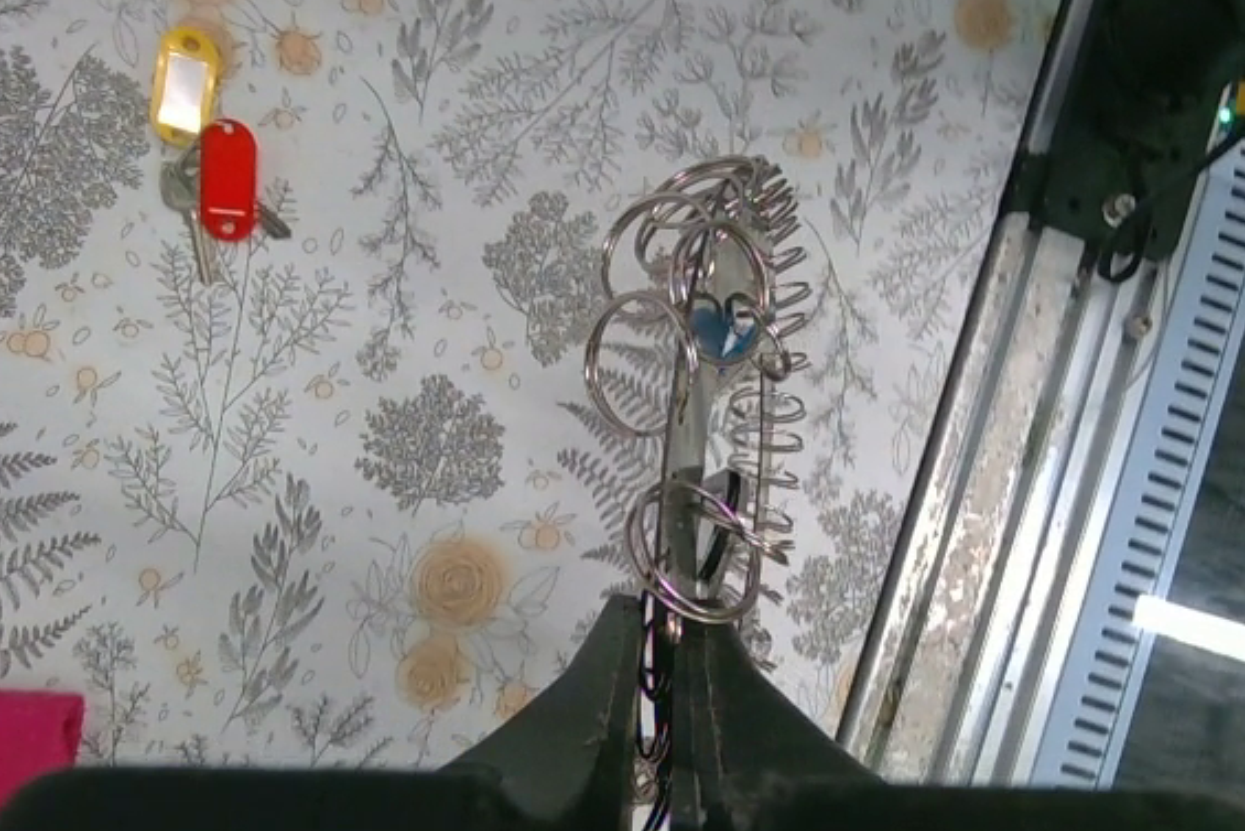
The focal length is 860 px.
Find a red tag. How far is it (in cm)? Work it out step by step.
Pixel: (228, 146)
Opposite edges: (228, 120), (228, 239)
Apparent span = 239 − 120 = 119 px
Real span ≈ 4.8 cm
Distance = focal length × real span / apparent span = 860 × 4.8 / 119 = 34.7 cm
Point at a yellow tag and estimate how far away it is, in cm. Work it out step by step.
Pixel: (190, 62)
Opposite edges: (174, 146), (194, 29)
Apparent span = √((194 − 174)² + (146 − 29)²) = 119 px
Real span ≈ 5.0 cm
Distance = focal length × real span / apparent span = 860 × 5.0 / 119 = 36.1 cm
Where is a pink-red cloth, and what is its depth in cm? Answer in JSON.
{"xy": [23, 735], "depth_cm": 33.9}
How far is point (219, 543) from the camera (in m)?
0.36
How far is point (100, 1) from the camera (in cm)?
35.7
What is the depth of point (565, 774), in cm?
7.2
